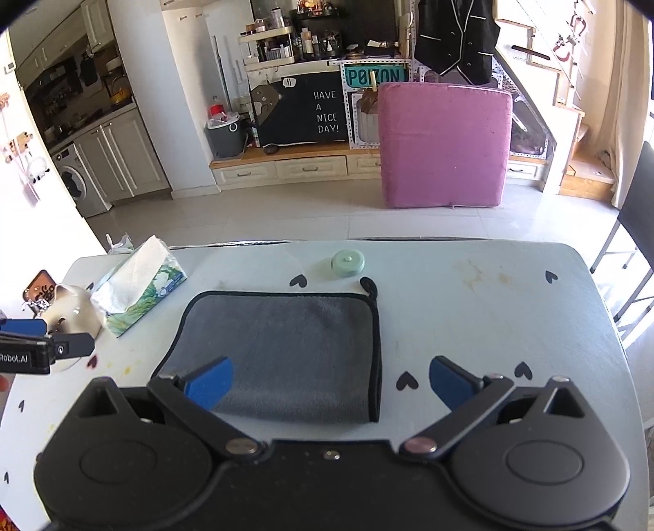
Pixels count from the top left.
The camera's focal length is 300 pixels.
Prompt: the depth at the surface at (422, 78)?
a. 2.28 metres b. 0.48 metres c. 0.81 metres d. 1.36 metres
Response: d.

Prompt: the depth at the surface at (436, 350)?
a. 0.61 metres b. 0.37 metres c. 0.22 metres
Response: b.

Prompt: the depth at the surface at (509, 116)?
a. 1.28 metres b. 0.91 metres
Response: a.

Prompt: the depth at the surface at (148, 315)?
a. 0.30 metres b. 0.46 metres c. 0.19 metres
Response: b.

